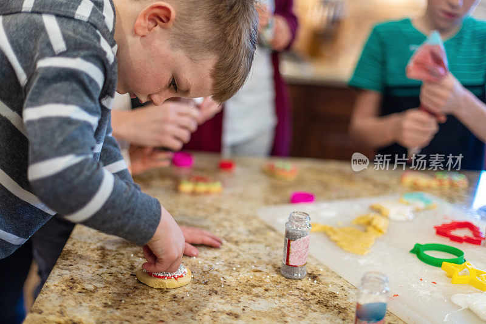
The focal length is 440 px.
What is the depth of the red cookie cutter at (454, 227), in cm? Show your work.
Edge pixels: (435, 232), (485, 238)
Real span across the line of sight: about 11.4 cm
Span in pixels = sqrt((485 - 435)^2 + (238 - 232)^2) = 50 px
Depth = focal length * real span / span in pixels = 440 * 11.4 / 50 = 100.3 cm
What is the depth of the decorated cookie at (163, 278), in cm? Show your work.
Edge pixels: (136, 278), (191, 273)
Real span across the line of sight: about 8.8 cm
Span in pixels = sqrt((191 - 136)^2 + (278 - 273)^2) = 55 px
Depth = focal length * real span / span in pixels = 440 * 8.8 / 55 = 70.4 cm
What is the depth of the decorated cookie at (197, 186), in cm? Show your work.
Edge pixels: (177, 185), (222, 185)
Real span across the line of sight: about 12.0 cm
Span in pixels = 222 - 177 = 45 px
Depth = focal length * real span / span in pixels = 440 * 12.0 / 45 = 117.3 cm
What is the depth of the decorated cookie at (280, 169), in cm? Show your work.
Edge pixels: (264, 166), (297, 173)
Real span across the line of sight: about 10.7 cm
Span in pixels = sqrt((297 - 264)^2 + (173 - 166)^2) = 34 px
Depth = focal length * real span / span in pixels = 440 * 10.7 / 34 = 138.5 cm
